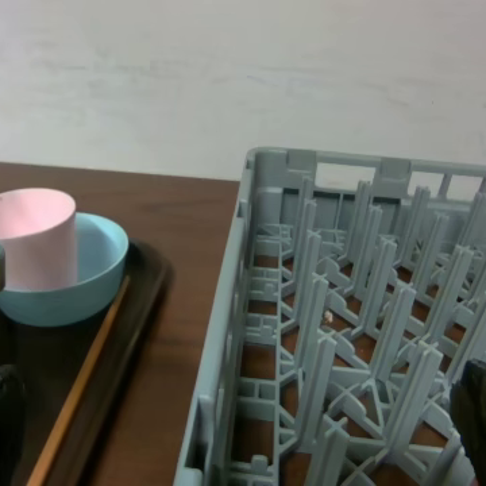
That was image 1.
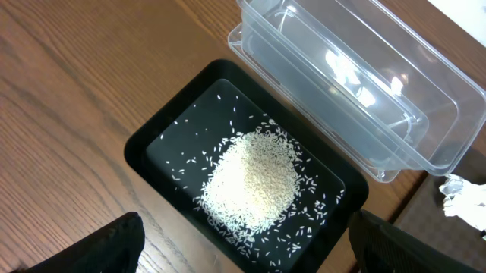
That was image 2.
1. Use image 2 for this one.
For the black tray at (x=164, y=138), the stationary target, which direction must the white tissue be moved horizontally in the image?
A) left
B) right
A
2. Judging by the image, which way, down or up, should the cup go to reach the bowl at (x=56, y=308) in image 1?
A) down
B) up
A
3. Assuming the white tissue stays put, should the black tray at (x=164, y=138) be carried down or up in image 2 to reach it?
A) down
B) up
A
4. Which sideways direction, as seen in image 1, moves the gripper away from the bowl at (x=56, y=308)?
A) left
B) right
B
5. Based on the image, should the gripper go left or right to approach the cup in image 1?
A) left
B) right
A
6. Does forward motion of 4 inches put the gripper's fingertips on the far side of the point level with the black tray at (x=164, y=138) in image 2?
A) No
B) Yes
A
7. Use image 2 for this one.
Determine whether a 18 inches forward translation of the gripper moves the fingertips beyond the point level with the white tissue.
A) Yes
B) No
A
